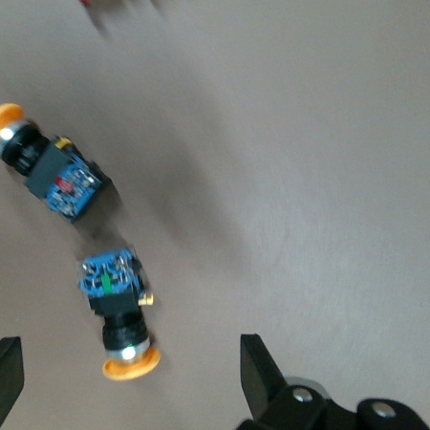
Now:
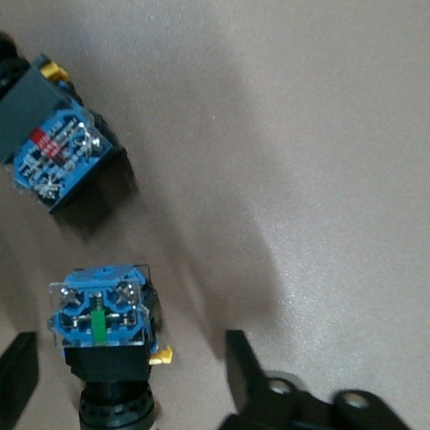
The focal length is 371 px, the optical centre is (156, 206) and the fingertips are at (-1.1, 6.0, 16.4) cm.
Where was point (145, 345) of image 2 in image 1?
[134, 292]
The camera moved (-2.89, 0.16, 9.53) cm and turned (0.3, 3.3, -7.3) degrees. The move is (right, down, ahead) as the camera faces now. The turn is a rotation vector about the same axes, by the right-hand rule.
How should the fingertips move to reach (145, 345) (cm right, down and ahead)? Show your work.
Match in image 1: (134, 292)
Lens distortion: small
Without the rotation = (134, 292) rotated by (-0.3, -3.3, 7.3) degrees = (101, 290)
Parallax in y = 290 - 345 = -55 px
Pixels from centre = 290 - 206 = 84 px
Depth = (focal length · move down - pixels from centre · move ahead) / parallax = (371 · 0.16 - 84 · 9.53) / (-55) = (59.36 - 800.52) / (-55) = -741.16 / (-55) = 13.5 cm
Right of the camera = (x - centre x) · depth / focal length = (145 - 156) · 13.5 / 371 = -0.4 cm
Down from the camera = (y - centre y) · depth / focal length = (345 - 206) · 13.5 / 371 = 5.1 cm
Offset = (right, down, depth) - fingertips = (-0.4, 5.1, 13.5) - (-1.1, 6.0, 16.4) = (0.7, -0.9, -2.9) cm
Would closing now pinch that exact spot? maybe
